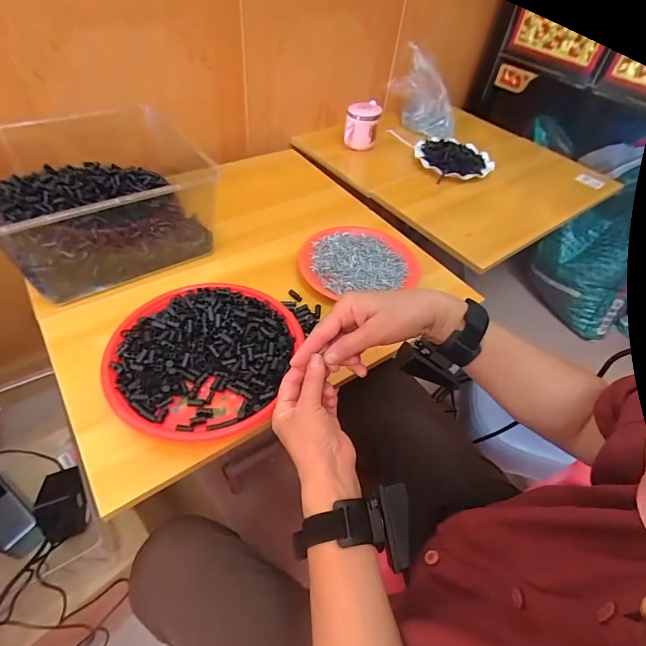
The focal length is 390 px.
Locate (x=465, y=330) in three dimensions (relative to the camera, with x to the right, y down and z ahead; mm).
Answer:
(138, 8, 375)

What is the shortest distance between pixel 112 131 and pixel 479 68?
1053 mm

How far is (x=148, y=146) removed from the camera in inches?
29.39

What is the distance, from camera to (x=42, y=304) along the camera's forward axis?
53.5 cm

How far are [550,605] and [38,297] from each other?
2.137 feet

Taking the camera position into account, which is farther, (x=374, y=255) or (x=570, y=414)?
(x=374, y=255)

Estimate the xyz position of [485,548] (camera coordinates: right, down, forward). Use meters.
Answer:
(0.135, 0.188, 0.321)

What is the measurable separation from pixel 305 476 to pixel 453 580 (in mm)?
150

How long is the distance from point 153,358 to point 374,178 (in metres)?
0.79

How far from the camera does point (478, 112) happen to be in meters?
1.22

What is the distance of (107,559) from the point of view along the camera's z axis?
593mm

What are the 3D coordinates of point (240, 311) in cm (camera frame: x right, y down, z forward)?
(-11.1, -1.5, 51.9)

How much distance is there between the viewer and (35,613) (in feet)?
1.74

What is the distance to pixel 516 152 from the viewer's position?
1032 mm

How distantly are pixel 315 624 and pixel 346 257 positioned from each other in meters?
0.49

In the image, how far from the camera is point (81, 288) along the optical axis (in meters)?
0.54

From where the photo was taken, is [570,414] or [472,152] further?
[472,152]

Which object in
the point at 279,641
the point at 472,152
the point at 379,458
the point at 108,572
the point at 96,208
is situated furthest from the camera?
the point at 472,152

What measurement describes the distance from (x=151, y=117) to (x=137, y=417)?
1.754 feet

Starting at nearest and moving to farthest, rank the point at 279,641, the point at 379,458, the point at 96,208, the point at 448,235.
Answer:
the point at 279,641
the point at 96,208
the point at 379,458
the point at 448,235

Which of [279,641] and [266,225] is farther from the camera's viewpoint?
[266,225]

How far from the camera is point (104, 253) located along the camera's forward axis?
0.53 m

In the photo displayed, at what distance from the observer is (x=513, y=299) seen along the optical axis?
1.33 m
